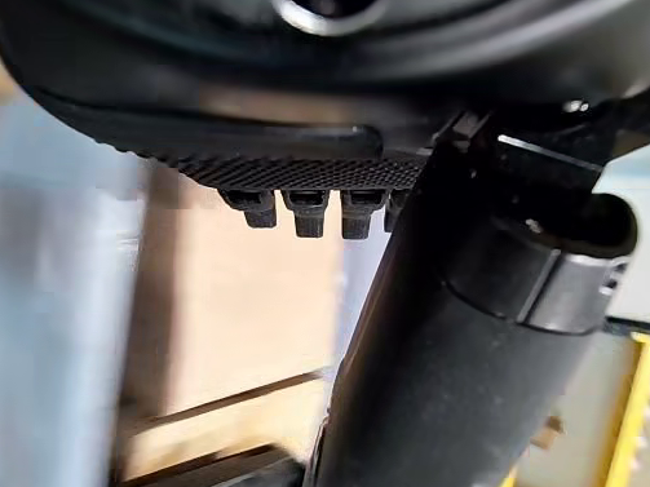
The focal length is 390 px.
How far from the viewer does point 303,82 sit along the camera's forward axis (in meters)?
0.054

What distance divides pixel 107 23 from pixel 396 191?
92 millimetres

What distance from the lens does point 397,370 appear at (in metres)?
0.064

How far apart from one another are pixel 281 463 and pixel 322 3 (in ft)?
1.650

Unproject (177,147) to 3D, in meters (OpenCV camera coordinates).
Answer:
(-0.025, -0.016, 0.067)

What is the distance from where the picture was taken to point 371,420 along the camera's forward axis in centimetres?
6.8

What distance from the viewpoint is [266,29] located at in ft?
0.166

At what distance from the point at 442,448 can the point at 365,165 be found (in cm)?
5.8

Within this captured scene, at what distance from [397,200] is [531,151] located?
82 millimetres

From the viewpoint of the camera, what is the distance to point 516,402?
2.41 inches

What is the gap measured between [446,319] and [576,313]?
0.019 meters

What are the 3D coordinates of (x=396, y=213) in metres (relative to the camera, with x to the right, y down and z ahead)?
(0.026, -0.011, 0.147)

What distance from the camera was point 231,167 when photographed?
0.290 ft

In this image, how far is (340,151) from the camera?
0.216 feet

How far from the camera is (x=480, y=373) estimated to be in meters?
0.060

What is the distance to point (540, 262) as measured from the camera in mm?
52

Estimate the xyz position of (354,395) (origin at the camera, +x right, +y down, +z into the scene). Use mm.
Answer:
(5, 29, 70)
